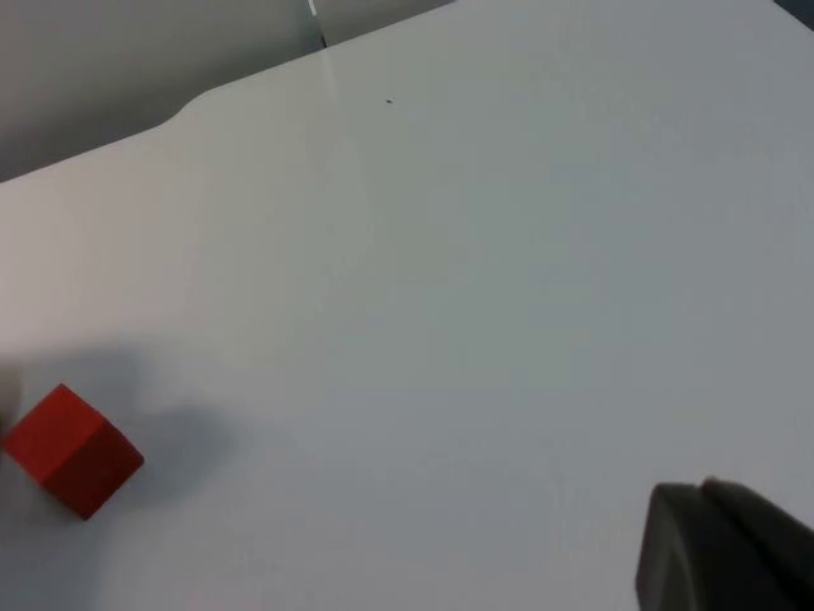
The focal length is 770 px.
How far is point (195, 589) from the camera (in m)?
0.427
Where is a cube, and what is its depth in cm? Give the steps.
Pixel: (70, 453)
Edges: (30, 410), (114, 492)
Apparent size = √((114 - 30)² + (492 - 410)²) = 117 px
True size ≈ 6.9 cm
Distance = focal length × true size / apparent size = 770 × 6.9 / 117 = 45.4 cm
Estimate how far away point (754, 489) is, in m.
0.396
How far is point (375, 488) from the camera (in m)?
0.442
